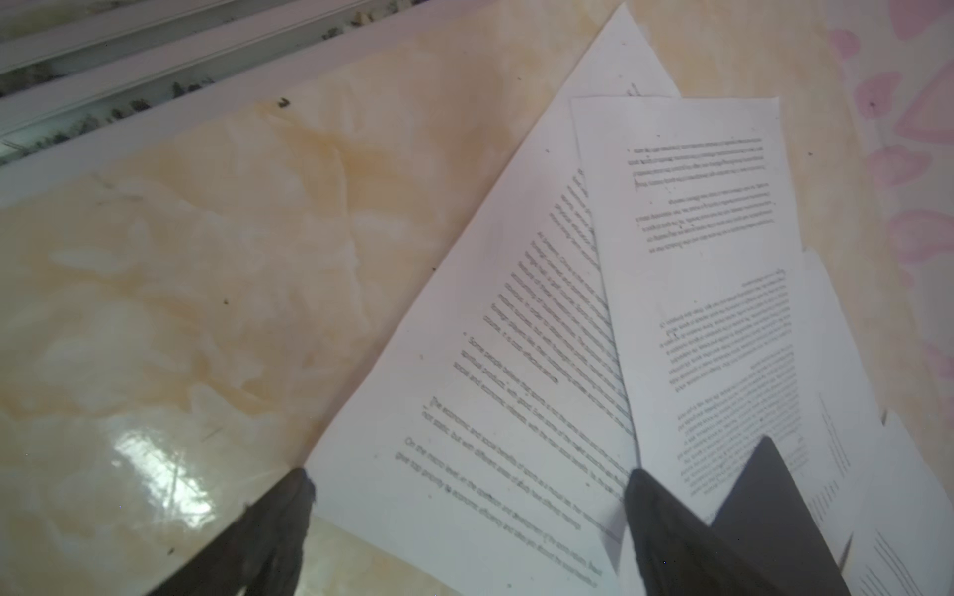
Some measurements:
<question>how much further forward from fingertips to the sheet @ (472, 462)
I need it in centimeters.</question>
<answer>approximately 4.7 centimeters</answer>
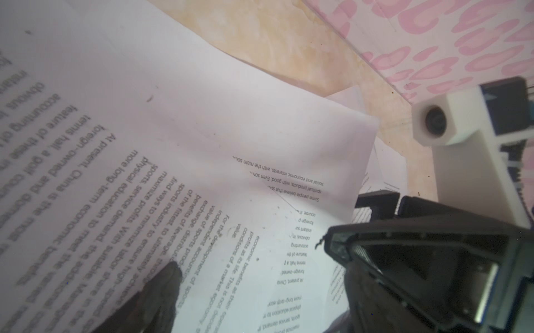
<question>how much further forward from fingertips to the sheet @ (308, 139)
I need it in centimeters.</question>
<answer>approximately 10.8 centimeters</answer>
